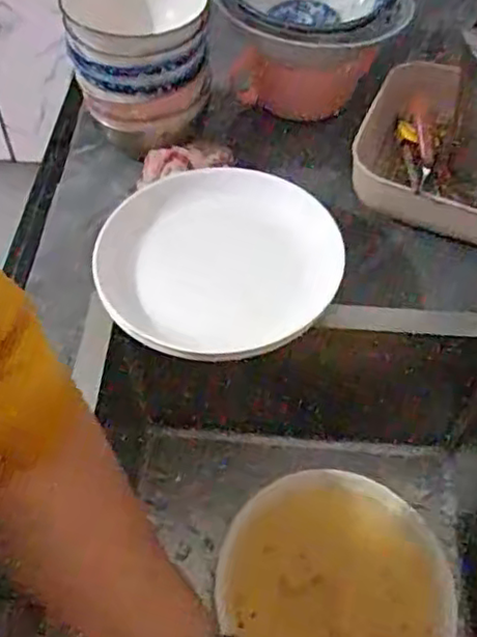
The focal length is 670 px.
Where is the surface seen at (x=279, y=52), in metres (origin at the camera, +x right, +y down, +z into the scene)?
(0.037, -0.244, 0.596)

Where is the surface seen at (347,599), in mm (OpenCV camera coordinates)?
(95, 243, 616)

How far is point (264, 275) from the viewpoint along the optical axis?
1.861ft

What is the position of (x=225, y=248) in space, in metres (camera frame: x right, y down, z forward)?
(-0.012, -0.062, 0.573)

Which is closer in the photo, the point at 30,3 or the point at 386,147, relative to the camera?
the point at 386,147

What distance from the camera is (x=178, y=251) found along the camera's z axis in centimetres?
57.3

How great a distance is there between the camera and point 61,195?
683 mm

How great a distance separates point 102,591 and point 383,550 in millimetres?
344

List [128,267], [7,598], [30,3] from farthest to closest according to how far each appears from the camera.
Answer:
[30,3], [128,267], [7,598]

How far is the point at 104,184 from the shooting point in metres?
0.675

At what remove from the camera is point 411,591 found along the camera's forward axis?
61.6cm

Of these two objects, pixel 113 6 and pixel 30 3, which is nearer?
pixel 113 6

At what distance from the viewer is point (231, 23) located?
0.585 m

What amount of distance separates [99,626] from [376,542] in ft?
1.125

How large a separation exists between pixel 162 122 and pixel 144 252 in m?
0.136

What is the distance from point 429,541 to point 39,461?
421mm

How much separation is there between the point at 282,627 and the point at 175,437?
203mm

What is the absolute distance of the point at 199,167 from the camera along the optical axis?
2.015 ft

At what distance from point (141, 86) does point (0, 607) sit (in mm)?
412

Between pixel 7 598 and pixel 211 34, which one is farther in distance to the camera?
pixel 211 34

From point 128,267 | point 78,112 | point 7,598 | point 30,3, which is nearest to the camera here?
point 7,598

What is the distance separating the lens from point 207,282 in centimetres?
57.0

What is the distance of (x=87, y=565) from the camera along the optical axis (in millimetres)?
360
